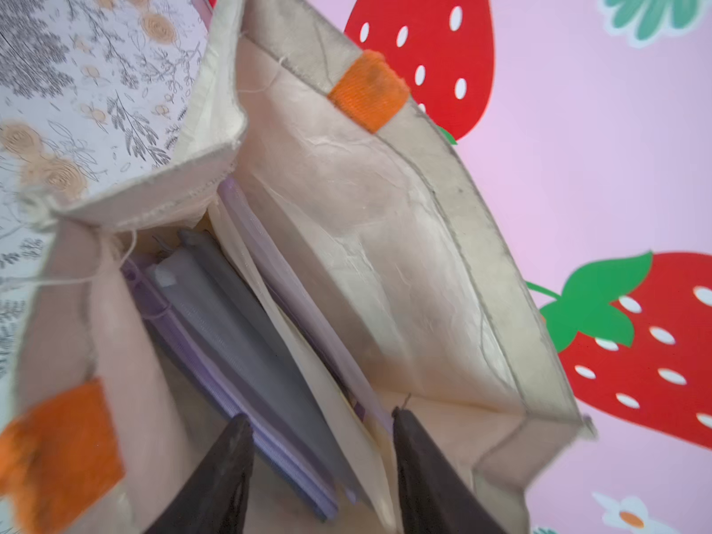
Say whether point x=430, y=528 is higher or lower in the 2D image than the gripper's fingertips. lower
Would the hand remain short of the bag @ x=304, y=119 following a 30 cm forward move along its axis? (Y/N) N
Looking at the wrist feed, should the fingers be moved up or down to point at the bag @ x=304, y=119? up
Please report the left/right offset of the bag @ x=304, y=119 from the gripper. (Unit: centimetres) 1.2 to the left
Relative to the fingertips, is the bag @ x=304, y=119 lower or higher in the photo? higher
